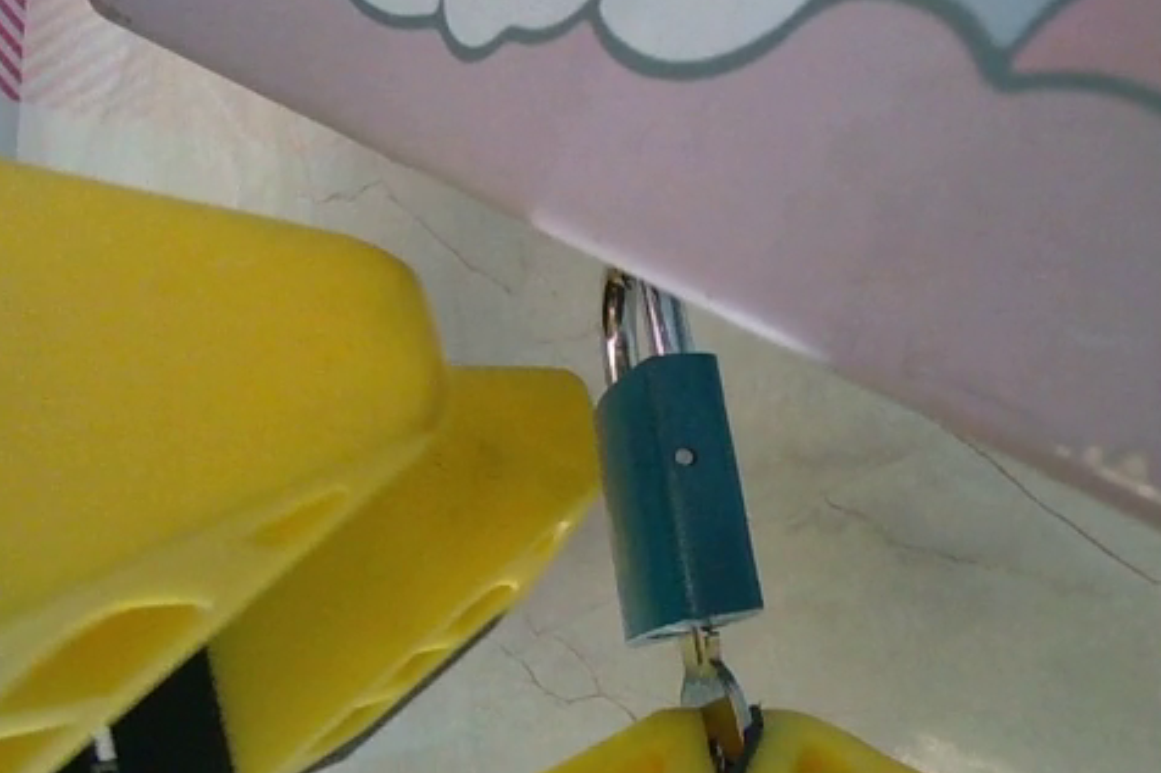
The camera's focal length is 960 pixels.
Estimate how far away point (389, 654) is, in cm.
11.5
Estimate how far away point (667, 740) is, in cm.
8.5
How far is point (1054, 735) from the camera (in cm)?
11.2
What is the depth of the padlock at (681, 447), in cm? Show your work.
Real span ≈ 1.3 cm
Edge pixels: (601, 461), (731, 439)
Span in the image = √((731 - 601)² + (461 - 439)²) = 132 px
Depth = focal length · real span / span in the image = 960 · 1.3 / 132 = 9.5 cm
